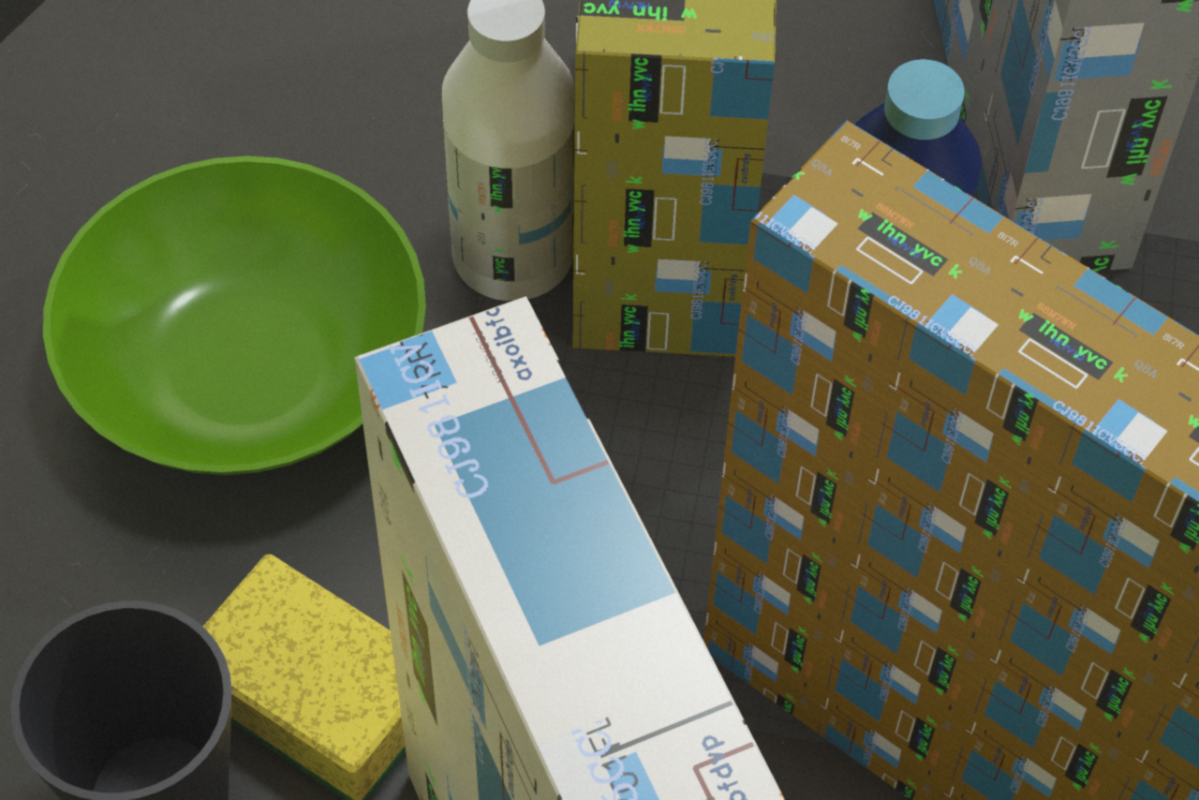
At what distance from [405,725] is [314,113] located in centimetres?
34.2

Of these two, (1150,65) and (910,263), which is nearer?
(910,263)

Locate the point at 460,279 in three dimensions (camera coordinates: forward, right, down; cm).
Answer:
(108.4, -6.2, -5.3)

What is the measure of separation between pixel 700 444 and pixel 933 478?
27.4 cm

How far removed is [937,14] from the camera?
1.166 meters

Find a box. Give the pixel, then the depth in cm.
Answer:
(667, 170), 95.3 cm

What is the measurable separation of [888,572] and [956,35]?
1.229 feet

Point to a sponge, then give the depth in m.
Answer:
[311,678], 0.940 m

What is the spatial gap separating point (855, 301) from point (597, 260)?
28.8 centimetres

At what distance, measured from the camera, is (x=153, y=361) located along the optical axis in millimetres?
1054

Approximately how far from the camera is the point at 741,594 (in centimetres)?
92.6

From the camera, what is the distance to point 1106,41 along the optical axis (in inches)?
37.51

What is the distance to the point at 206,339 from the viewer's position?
1.060m

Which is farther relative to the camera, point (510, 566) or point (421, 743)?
point (421, 743)

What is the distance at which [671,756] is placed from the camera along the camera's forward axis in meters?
0.638

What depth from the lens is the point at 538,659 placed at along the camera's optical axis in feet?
2.140

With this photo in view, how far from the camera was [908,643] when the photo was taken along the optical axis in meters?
0.863

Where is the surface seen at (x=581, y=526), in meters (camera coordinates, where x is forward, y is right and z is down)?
(0.674, -0.005, 0.035)

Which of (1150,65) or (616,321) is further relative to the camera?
(616,321)
